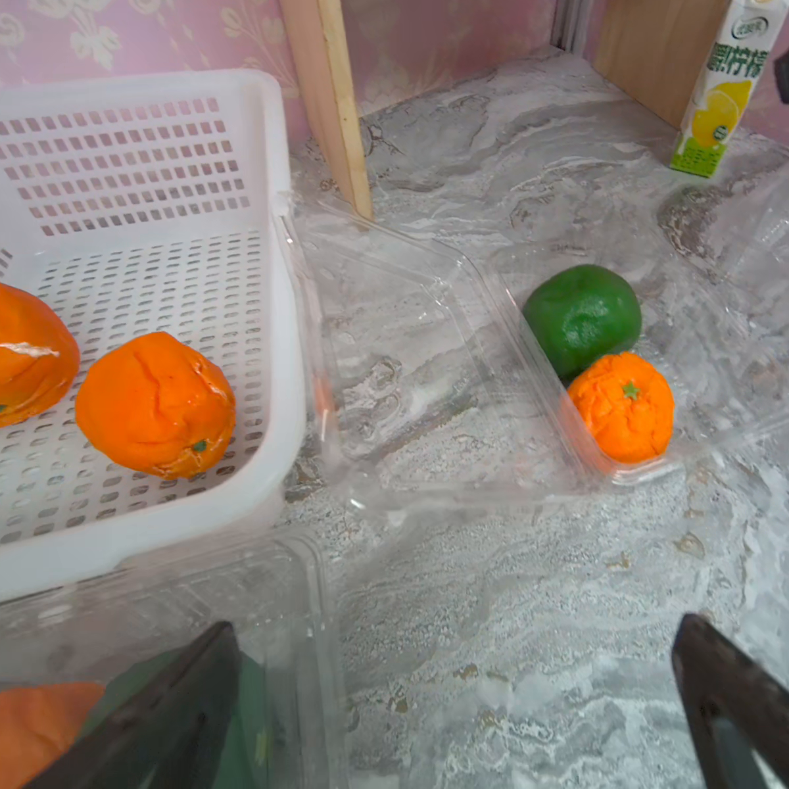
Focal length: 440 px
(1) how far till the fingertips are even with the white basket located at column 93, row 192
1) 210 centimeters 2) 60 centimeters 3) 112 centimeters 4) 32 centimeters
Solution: 4
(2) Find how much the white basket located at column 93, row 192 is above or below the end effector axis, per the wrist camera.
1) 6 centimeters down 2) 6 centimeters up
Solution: 2
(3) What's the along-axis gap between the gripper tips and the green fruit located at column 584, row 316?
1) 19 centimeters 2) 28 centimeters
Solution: 1
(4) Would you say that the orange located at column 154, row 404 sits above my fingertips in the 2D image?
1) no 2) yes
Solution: 2
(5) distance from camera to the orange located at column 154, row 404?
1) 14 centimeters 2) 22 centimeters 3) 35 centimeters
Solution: 2
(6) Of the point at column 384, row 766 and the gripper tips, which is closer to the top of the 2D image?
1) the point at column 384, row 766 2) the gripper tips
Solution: 2
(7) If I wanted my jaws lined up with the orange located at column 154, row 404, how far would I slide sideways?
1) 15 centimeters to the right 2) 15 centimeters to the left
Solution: 2
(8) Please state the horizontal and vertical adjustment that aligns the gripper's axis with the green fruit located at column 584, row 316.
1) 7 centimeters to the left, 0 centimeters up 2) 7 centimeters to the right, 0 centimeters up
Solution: 2
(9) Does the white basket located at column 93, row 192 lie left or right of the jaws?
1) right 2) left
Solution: 2
